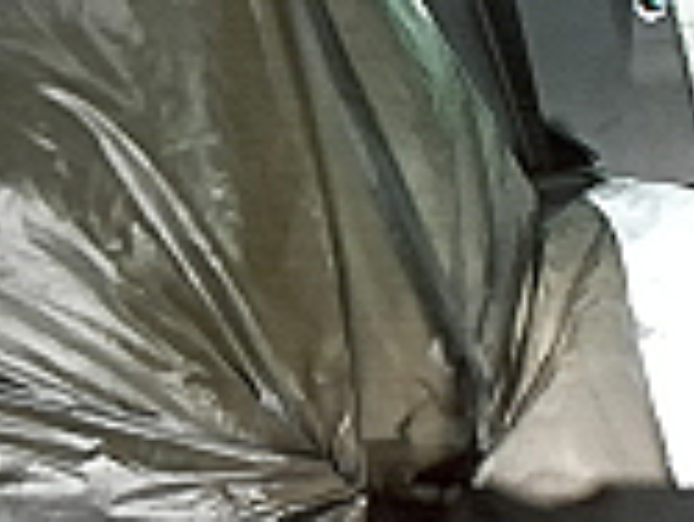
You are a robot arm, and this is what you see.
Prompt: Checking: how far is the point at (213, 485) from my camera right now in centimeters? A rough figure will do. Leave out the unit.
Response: 14

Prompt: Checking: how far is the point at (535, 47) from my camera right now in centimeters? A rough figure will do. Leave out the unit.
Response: 50

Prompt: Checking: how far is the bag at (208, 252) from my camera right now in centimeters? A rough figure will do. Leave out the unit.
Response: 13

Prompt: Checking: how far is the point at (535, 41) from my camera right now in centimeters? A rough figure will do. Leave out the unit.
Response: 50

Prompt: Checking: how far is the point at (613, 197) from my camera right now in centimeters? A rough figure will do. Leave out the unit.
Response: 21

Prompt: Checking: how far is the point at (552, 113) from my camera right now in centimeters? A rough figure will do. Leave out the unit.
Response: 50

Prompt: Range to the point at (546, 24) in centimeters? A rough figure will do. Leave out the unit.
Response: 50

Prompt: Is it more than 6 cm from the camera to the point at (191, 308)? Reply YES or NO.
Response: YES.

